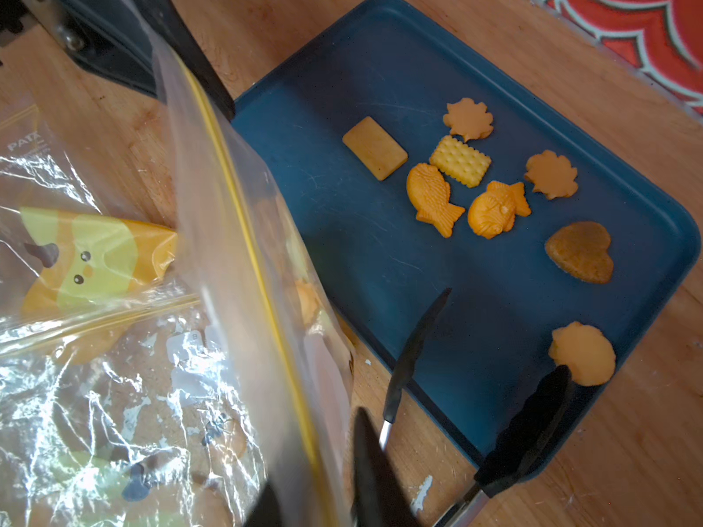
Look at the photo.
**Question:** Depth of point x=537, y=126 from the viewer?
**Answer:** ~0.298 metres

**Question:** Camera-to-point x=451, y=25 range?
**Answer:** ~0.336 metres

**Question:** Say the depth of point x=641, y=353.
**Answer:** ~0.254 metres

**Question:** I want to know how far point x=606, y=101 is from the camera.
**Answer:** ~0.316 metres

